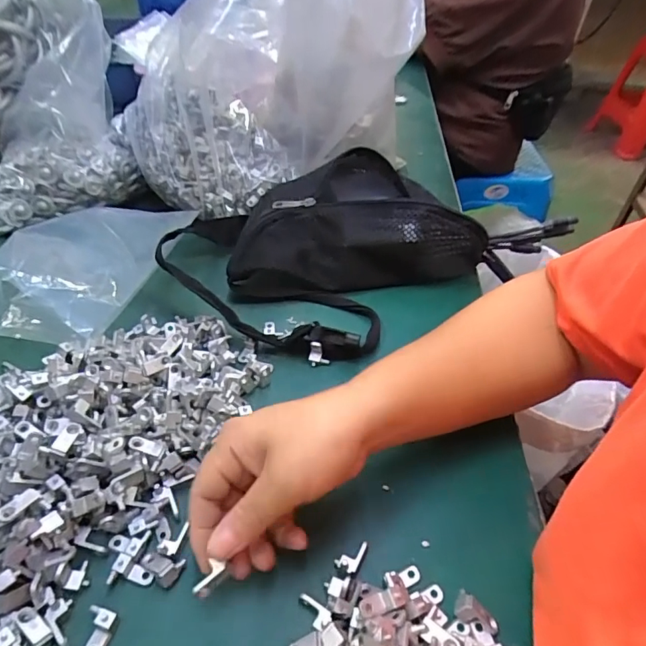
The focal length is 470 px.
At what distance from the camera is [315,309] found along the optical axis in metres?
0.454

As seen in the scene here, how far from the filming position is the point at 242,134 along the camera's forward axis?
0.522 meters

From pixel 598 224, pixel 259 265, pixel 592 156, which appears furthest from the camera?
pixel 592 156

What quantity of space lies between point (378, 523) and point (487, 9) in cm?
78.2

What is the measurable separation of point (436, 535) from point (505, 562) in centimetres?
4.3

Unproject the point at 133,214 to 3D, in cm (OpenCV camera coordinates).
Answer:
(-20.0, -11.5, 49.8)

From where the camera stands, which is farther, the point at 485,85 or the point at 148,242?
the point at 485,85

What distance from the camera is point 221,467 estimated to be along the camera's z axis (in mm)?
263

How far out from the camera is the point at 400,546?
0.981ft

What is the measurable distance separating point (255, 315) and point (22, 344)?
0.650 feet

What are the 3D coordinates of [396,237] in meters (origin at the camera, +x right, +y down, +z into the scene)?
(0.067, -0.077, 0.429)

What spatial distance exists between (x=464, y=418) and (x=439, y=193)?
1.227 feet

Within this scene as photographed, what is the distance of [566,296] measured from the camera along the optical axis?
11.43 inches

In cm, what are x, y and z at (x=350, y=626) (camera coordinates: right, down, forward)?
(1.5, 16.6, 25.8)

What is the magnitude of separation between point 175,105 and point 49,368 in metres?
0.327

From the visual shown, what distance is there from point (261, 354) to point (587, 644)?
289 millimetres

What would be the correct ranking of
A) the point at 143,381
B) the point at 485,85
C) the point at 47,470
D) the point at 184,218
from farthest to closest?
the point at 485,85
the point at 184,218
the point at 143,381
the point at 47,470

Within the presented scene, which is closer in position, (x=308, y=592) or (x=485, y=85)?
(x=308, y=592)

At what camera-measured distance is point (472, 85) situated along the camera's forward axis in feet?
2.847

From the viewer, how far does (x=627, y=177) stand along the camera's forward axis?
1.659 metres

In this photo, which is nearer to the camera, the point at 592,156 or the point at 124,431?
the point at 124,431

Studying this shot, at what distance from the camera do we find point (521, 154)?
3.538 ft

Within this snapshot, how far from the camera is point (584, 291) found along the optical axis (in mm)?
280
